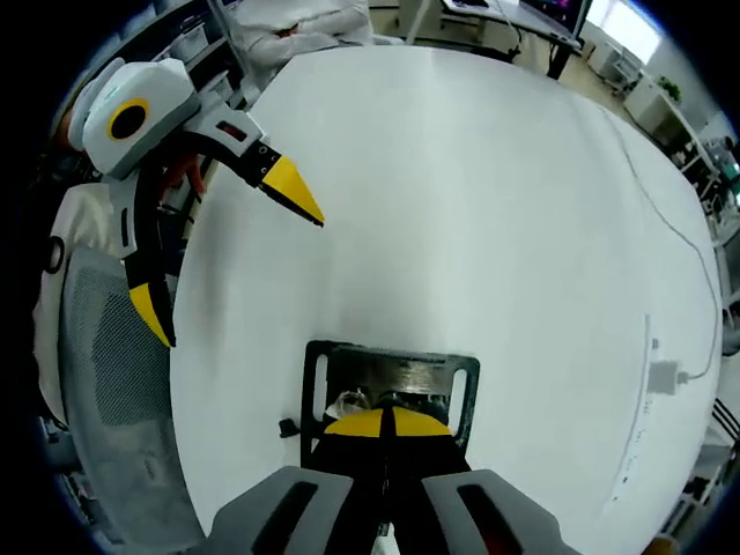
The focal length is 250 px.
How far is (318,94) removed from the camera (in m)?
0.250

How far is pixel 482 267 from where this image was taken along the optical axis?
0.194 meters

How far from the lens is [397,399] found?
0.432 feet

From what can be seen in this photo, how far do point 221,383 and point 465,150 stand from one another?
34.1 cm

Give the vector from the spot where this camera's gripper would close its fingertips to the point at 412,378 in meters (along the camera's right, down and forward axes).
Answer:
(0.013, -0.011, 0.014)

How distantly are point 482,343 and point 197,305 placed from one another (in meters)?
0.279

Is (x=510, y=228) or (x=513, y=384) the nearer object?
(x=513, y=384)

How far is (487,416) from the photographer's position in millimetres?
173

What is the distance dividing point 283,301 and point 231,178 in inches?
6.95

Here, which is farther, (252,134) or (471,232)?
(471,232)

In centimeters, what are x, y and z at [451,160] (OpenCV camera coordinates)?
(6.9, -13.4, 21.5)

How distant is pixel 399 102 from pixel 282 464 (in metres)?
0.416

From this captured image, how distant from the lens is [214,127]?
10.0 centimetres

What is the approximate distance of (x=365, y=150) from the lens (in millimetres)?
222

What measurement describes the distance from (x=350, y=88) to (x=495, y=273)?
30.4 cm

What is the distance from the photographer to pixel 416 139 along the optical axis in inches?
8.75

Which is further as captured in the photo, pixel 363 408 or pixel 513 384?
pixel 513 384

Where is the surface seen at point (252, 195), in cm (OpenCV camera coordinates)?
(-14.0, -10.4, 22.2)

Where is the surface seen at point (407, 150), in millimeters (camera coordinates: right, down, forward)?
(25, -145, 220)

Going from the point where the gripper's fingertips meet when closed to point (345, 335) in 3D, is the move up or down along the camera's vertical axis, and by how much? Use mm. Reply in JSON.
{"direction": "up", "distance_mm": 28}

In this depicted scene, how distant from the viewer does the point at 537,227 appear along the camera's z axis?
0.650ft

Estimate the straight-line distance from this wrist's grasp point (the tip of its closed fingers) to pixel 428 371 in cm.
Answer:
3.1

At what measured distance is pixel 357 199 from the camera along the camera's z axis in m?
0.212

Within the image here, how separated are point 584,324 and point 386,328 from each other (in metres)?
0.194

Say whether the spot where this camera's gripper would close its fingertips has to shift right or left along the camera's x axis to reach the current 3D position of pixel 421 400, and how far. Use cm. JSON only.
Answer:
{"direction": "right", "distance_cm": 1.9}
